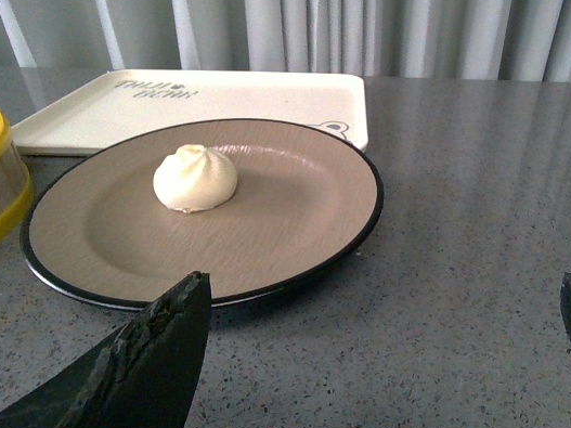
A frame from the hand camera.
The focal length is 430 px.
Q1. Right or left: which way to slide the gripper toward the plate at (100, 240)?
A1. Left

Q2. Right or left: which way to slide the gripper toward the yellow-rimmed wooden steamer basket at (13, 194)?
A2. Left

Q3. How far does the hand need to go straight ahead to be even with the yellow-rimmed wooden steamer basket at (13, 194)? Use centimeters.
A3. 20.4 centimeters

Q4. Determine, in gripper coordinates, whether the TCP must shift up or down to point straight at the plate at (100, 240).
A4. Down

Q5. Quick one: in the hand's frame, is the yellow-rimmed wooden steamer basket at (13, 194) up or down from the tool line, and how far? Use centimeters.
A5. 9.8 centimeters down

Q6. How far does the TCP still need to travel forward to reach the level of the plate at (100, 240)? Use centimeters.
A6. 13.5 centimeters

